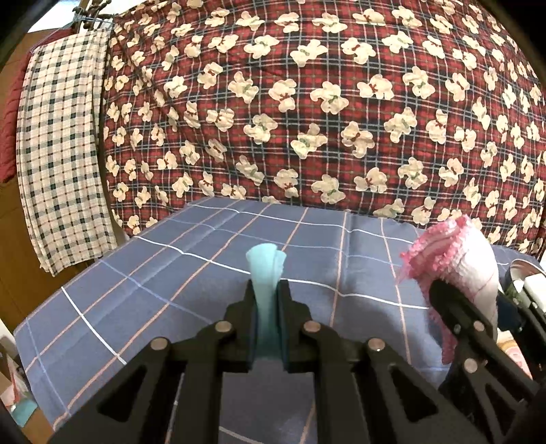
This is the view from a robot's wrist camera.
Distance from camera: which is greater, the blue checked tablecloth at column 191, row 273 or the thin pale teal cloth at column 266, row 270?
blue checked tablecloth
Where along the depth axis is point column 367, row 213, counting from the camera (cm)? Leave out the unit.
45
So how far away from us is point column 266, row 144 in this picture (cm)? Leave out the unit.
43
